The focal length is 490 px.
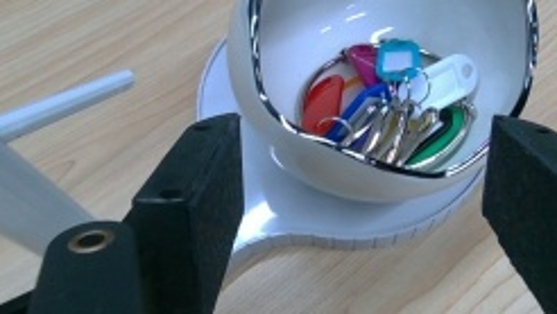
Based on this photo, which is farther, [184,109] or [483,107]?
[184,109]

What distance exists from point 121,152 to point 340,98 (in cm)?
12.8

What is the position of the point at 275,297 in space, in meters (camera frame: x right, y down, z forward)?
(-0.001, 0.067, 0.241)

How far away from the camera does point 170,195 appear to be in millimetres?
76

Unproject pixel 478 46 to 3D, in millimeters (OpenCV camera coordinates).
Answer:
(100, -55, 235)

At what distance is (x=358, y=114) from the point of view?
0.739 feet

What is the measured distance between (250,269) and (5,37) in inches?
8.85

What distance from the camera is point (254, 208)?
247mm

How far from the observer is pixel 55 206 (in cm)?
15.3

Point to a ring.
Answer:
[388,100]

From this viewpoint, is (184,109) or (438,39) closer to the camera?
(438,39)

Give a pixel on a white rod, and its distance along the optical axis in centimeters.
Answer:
[57, 102], 14.6 centimeters

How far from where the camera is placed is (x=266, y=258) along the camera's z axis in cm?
25.0

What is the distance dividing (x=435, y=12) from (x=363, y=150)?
87 mm

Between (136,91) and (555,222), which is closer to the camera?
(555,222)

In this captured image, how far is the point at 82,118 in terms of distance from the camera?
0.968 feet

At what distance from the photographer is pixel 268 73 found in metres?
0.246

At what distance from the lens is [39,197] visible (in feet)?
0.474

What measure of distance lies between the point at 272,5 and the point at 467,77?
10.2cm
